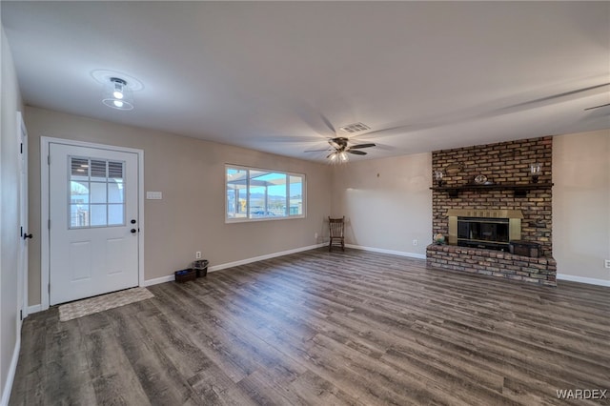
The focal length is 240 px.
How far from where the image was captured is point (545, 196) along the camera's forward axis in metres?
4.30

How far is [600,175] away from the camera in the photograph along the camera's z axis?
3.90 meters

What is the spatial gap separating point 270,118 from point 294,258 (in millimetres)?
3392

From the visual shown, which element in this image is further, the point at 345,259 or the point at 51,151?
the point at 345,259

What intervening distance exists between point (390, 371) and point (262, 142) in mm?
3908

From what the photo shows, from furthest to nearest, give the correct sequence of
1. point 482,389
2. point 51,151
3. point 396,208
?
point 396,208 > point 51,151 > point 482,389

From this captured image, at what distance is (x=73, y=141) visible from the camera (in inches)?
127

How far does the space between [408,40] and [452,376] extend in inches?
99.3

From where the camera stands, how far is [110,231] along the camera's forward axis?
350cm

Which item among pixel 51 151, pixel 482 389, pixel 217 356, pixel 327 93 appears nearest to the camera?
pixel 482 389

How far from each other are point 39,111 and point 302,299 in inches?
161

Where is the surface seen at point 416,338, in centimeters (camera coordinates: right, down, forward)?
(109, 133, 236)

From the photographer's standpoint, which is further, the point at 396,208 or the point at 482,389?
the point at 396,208

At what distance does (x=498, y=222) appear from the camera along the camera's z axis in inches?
185

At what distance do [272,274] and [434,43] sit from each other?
12.8ft

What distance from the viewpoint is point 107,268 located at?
3467mm

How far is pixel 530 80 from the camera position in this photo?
7.36 ft

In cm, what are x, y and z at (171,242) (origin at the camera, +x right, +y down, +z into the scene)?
(-227, 67, 407)

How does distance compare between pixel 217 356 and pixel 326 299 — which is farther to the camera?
pixel 326 299

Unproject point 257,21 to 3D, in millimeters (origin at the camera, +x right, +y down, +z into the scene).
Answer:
(-301, -1158, 1535)

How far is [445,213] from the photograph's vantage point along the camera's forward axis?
529 cm

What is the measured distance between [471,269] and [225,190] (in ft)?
16.3

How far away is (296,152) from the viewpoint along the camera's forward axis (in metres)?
5.47
